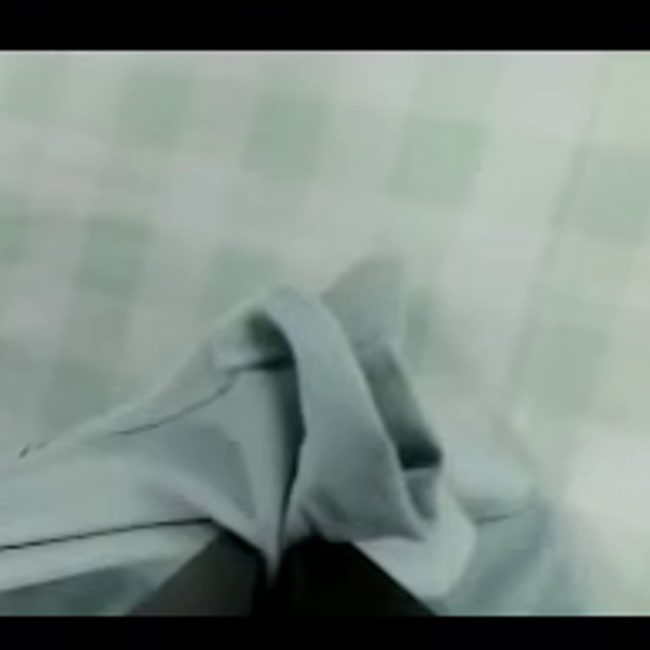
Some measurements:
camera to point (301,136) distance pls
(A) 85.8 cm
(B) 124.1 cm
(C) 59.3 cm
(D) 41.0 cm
(D)
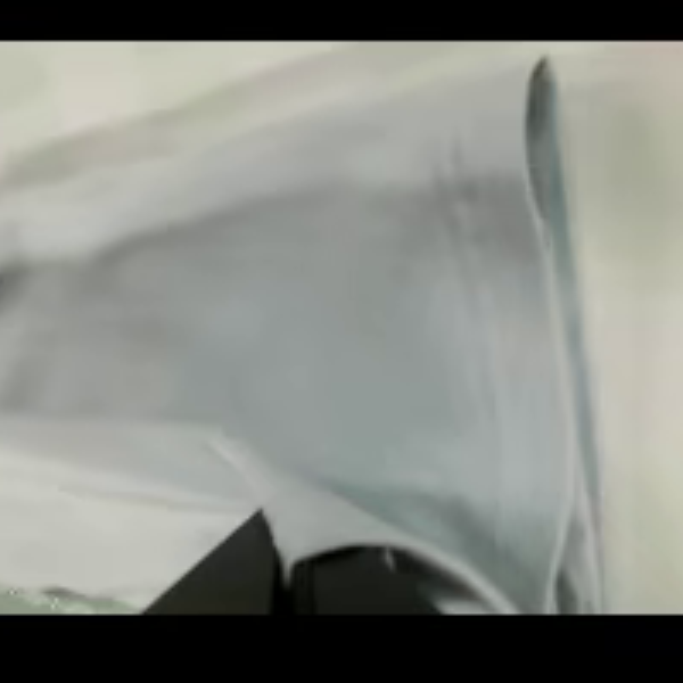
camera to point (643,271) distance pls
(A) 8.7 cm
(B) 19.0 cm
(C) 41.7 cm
(B)
